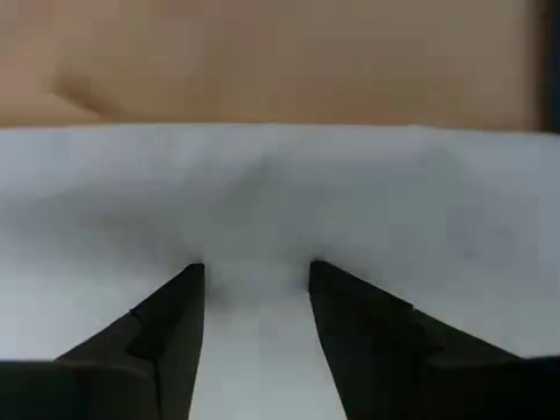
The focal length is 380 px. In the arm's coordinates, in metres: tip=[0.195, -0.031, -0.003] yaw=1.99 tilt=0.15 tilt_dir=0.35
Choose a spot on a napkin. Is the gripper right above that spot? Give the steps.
Napkin: at (222, 188)
Spot straight below the gripper: (258, 268)
Error right in the image ≈ -0.011 m
Error up in the image ≈ 0.027 m
Image right, in the arm's axes = (cos(yaw), sin(yaw)) = (cos(1.99), sin(1.99)) = (-0.407, 0.913)
Image up, in the arm's axes = (-sin(yaw), cos(yaw)) = (-0.913, -0.407)
Move = error right × image right + error up × image up = -0.011 × (-0.407, 0.913) + 0.027 × (-0.913, -0.407) = (-0.020, -0.021) m
Goal = tip + move = (0.195, -0.031) + (-0.020, -0.021) = (0.175, -0.052) m
Length of the move = √((-0.020)² + (-0.021)²) = 0.029 m
Lined up (within 0.02 m)? 0.029 ≥ 0.02, so no
